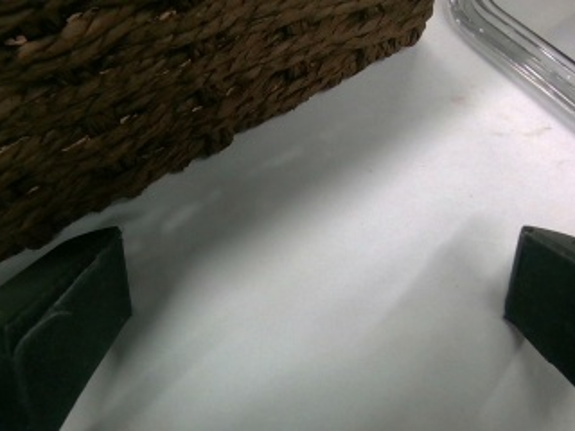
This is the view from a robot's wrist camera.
lens-to-point (486, 232) distance:
10.5 cm.
farther-by point (487, 45) vs point (313, 236):
3.3 cm.
nearer the camera, point (9, 166) or point (196, 166):
Point (9, 166).
depth at point (363, 295):
9.7 cm.
lens-to-point (428, 184) distance:
11.1 cm.
Distance (point (428, 184), point (9, 166)):
10.2 cm.
